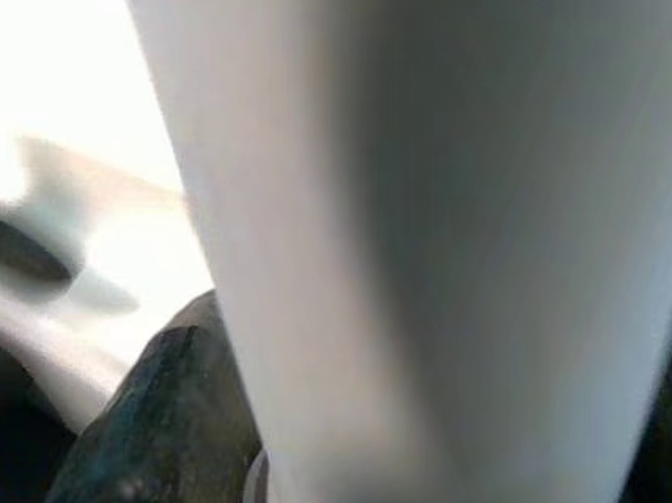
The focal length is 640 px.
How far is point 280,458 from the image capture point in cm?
6.6

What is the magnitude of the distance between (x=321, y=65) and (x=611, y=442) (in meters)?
0.044

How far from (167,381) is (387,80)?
0.038m

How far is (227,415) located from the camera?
0.219ft

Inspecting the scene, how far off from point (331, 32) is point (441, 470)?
0.038m

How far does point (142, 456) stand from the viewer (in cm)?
6.0

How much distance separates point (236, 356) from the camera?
2.64 inches

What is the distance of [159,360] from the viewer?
0.069 metres

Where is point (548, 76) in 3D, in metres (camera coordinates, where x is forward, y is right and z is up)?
(0.049, 0.017, 0.014)

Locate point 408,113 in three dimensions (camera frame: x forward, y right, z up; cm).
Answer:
(5.0, 0.6, 1.1)

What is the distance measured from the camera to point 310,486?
6.4cm

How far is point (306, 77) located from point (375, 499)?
38mm

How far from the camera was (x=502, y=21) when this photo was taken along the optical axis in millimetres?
48

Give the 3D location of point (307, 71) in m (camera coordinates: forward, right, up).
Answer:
(0.050, -0.002, 0.014)

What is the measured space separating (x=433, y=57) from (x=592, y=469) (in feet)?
0.134

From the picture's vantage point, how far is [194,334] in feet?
0.235

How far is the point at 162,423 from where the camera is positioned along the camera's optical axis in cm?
6.3
